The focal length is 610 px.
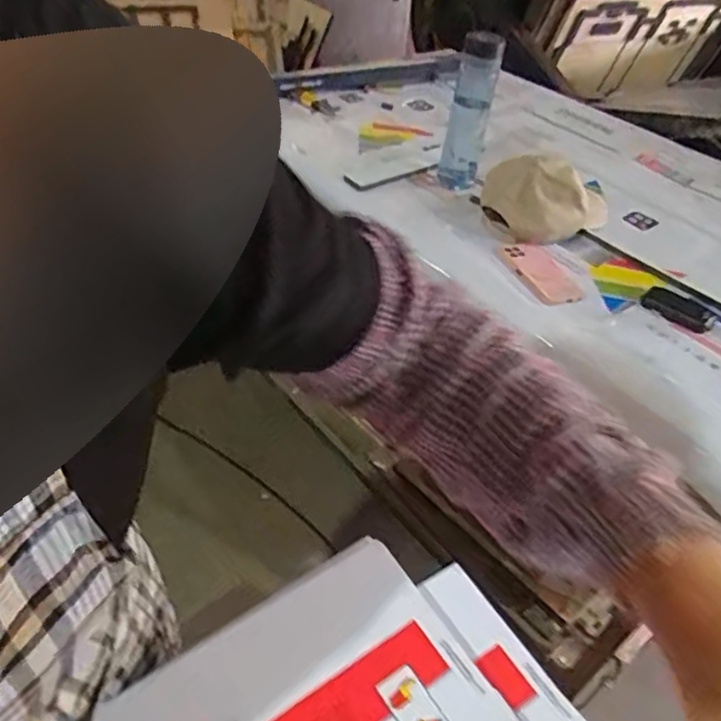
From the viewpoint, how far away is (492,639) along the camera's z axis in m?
0.56

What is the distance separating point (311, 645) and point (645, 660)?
107.8 cm

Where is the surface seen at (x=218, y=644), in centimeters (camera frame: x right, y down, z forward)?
(-11.7, 23.2, 50.3)

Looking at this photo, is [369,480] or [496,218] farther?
[369,480]

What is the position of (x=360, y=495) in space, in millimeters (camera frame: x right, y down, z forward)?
(1, 351, 1596)

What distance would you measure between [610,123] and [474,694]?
5.051ft

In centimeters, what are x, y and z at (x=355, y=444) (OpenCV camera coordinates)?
(-1.3, 22.7, 165.9)

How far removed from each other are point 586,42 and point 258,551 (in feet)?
7.68

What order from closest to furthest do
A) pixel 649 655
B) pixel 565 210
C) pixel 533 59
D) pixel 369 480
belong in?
pixel 565 210 < pixel 649 655 < pixel 369 480 < pixel 533 59

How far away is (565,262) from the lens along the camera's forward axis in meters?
1.09

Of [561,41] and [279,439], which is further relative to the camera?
[561,41]

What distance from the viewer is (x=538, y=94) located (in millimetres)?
1802

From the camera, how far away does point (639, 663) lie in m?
1.29

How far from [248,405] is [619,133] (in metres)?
1.22

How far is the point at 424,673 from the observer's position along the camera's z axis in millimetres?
507

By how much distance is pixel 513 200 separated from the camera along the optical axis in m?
1.11

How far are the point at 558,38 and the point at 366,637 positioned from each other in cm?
237.5

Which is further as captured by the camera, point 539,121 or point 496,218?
point 539,121

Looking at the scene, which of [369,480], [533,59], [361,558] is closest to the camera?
[361,558]

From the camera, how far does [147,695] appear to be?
1.545ft

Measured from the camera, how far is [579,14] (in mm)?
2244

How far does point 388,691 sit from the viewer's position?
49.4 centimetres

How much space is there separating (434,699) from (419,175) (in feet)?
3.54
